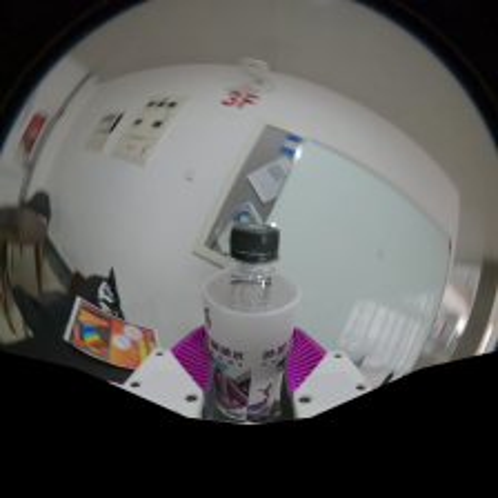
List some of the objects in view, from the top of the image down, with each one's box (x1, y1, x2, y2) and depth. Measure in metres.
1. red sign: [222, 91, 258, 109], 1.226 m
2. whiteboard: [267, 142, 449, 385], 0.743 m
3. colorful booklet: [64, 298, 160, 369], 0.456 m

